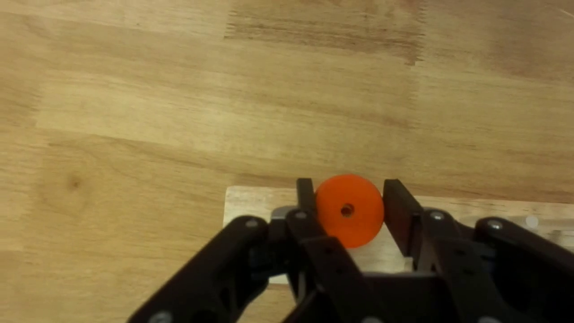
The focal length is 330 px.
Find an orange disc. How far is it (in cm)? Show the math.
Pixel: (350, 201)
Edge pixels: (345, 174), (355, 247)
Span in pixels = sqrt((355 - 345)^2 + (247 - 174)^2) = 74 px
True span: about 3.7 cm
Depth = focal length * true span / span in pixels = 330 * 3.7 / 74 = 16.5 cm
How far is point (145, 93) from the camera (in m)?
0.21
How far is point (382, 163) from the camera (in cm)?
20.9
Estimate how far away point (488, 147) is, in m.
0.21
